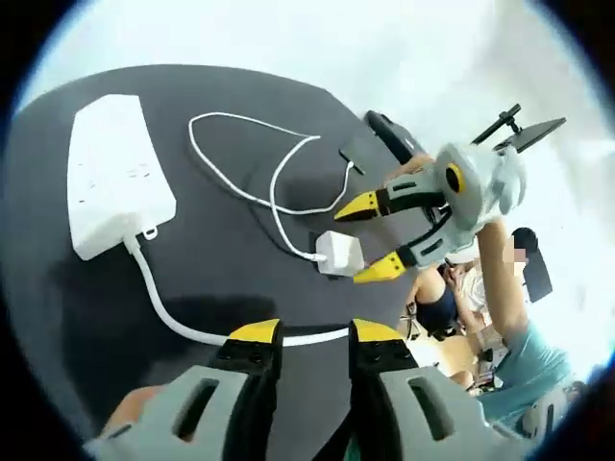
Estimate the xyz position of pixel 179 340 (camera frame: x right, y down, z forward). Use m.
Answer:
(-0.099, 0.081, 0.113)

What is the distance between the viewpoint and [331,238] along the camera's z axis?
21.9 centimetres

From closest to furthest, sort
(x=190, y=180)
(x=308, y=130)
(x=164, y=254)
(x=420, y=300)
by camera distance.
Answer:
(x=164, y=254) < (x=190, y=180) < (x=308, y=130) < (x=420, y=300)

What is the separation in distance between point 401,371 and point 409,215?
1.643 feet

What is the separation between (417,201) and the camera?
0.20 m

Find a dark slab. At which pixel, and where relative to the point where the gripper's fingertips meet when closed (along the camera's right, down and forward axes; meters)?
(361, 154), offset (0.136, -0.258, 0.380)

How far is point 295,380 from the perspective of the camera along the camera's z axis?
14.6cm

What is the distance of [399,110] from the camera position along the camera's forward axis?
1.35m

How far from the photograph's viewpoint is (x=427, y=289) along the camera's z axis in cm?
92.5

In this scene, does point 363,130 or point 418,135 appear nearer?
point 363,130

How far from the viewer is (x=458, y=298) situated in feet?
2.98

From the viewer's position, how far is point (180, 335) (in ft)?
0.38

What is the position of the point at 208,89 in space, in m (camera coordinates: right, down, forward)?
(-0.197, -0.270, 0.280)

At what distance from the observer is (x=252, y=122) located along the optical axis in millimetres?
300

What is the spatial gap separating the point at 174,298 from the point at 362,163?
0.47 metres

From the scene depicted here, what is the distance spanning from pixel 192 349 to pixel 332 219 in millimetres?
236

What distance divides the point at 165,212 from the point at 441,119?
2557mm

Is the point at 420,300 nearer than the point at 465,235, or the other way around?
the point at 465,235
